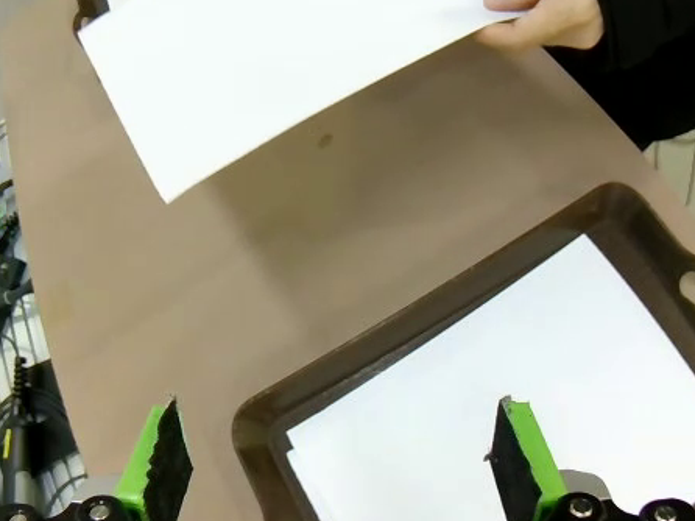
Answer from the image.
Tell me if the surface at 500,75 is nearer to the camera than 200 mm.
no
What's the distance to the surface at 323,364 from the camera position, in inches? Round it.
about 17 in
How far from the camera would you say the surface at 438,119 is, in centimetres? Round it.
about 52 cm
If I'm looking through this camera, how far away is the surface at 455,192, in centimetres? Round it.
about 49 cm
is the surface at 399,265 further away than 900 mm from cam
no
